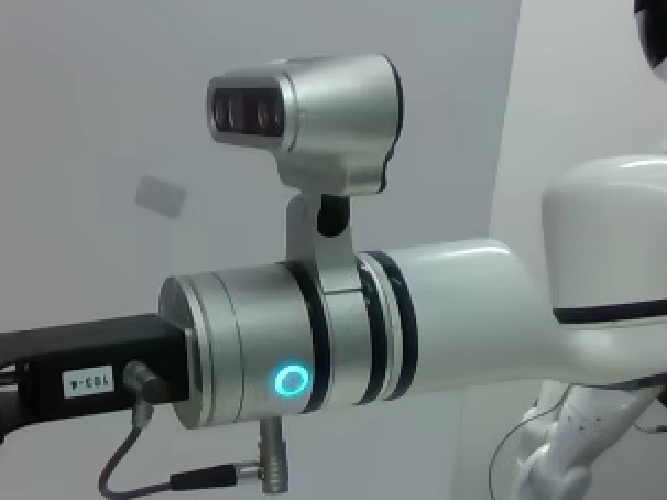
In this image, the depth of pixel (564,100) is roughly 2.57 m.
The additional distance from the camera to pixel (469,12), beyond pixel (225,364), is 0.30 m.
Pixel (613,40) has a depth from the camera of 2.54 m.
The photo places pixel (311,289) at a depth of 0.54 m.
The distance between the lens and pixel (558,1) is 2.54 m.
